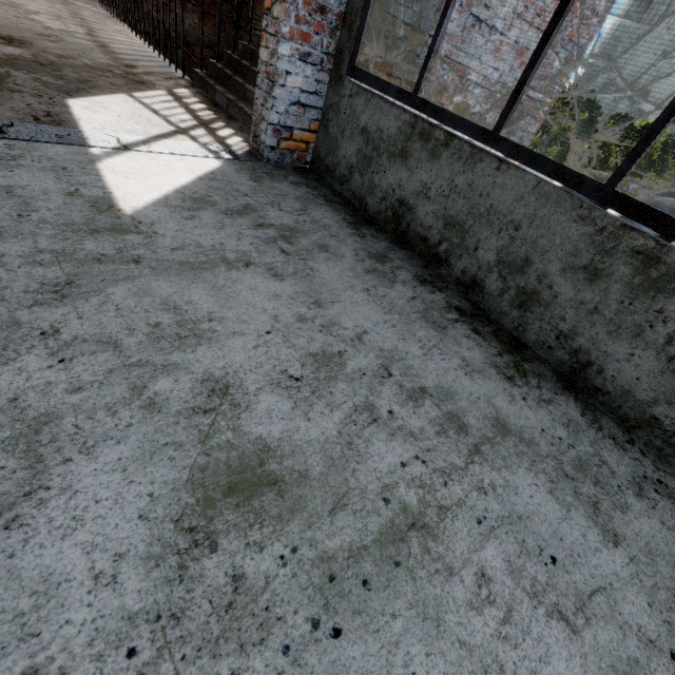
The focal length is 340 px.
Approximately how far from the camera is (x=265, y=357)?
1420 millimetres

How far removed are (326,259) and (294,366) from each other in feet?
3.16

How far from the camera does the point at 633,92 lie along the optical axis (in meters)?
60.0

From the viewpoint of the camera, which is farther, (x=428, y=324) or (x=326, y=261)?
(x=326, y=261)

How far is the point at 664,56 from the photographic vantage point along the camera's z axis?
56.1 m

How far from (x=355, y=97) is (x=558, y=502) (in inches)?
120

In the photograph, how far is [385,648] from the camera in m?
0.84

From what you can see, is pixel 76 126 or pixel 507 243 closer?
pixel 507 243

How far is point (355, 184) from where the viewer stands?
2961 millimetres

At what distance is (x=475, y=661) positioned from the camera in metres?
0.88

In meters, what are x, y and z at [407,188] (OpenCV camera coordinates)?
(0.53, -1.13, 2.56)

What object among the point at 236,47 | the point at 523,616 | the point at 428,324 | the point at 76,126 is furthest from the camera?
the point at 236,47

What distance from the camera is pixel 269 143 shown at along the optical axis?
3.02 m

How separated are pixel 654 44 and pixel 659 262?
298 feet

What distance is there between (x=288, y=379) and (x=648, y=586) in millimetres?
1469

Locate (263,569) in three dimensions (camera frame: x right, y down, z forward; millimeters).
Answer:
(-196, 609, 888)

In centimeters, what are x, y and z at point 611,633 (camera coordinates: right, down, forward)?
(83, 90, 103)

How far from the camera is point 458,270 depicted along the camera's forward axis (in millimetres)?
2383

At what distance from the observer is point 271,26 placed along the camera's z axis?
2578mm

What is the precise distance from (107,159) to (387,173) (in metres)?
1.99

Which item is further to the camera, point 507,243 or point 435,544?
point 507,243

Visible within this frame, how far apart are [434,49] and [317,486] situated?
8.78ft

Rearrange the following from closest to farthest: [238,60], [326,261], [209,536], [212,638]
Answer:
1. [212,638]
2. [209,536]
3. [326,261]
4. [238,60]
